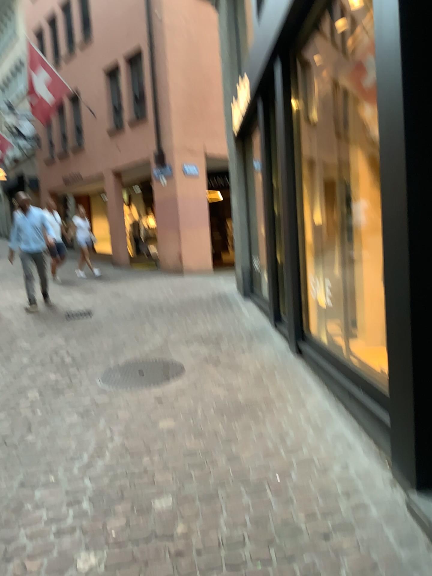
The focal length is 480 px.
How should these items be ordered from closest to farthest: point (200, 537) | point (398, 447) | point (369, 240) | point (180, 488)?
point (200, 537)
point (398, 447)
point (180, 488)
point (369, 240)

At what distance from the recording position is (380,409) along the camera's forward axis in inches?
92.7

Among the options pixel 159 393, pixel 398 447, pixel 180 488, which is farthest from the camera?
pixel 159 393

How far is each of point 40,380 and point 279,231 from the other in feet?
7.72

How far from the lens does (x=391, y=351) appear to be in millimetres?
2041

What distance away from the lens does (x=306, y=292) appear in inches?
160

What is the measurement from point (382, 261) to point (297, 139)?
7.42 ft

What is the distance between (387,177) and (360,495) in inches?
52.3

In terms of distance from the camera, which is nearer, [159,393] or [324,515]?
[324,515]

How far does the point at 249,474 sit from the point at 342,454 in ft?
1.57

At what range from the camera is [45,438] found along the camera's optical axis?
9.46 ft

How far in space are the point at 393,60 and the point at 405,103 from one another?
177 millimetres

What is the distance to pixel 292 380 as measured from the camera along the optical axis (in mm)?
3461

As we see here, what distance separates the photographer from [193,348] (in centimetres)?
450

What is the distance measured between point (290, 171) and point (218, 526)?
9.48ft

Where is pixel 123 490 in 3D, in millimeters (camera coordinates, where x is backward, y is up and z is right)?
(-2252, -980, -428)

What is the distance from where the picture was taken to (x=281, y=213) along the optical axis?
406cm

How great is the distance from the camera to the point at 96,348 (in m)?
4.78

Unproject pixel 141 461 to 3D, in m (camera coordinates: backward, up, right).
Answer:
(-2.52, -0.94, -0.38)

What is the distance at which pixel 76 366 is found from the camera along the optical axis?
14.0 ft

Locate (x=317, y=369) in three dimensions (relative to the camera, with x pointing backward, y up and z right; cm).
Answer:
(-348, -63, 74)

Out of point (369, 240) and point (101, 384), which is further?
point (369, 240)

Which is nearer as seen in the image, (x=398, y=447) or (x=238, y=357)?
(x=398, y=447)
